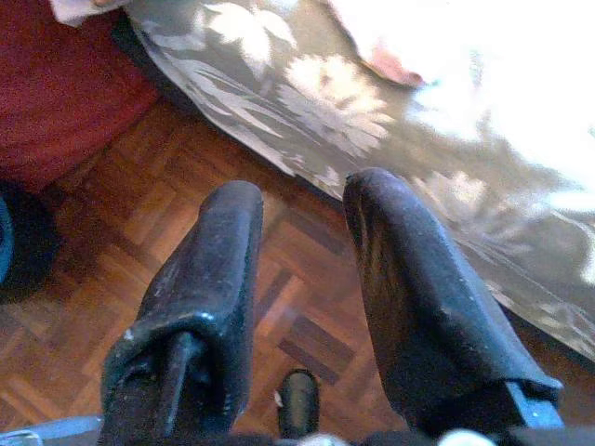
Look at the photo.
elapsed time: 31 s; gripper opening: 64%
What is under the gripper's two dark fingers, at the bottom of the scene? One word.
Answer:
Floor
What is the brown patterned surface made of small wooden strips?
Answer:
It is a parquet floor.
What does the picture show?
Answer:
Two dark, padded gripper fingers reach out over a wooden parquet floor beside a surface covered in flowery fabric, with something red at the upper left.
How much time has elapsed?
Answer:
31 seconds have elapsed.
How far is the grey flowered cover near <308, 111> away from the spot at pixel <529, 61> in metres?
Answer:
0.179m
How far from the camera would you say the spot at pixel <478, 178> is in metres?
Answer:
0.302m
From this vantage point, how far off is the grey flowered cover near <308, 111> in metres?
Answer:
0.343m
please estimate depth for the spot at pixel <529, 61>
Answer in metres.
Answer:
0.272m
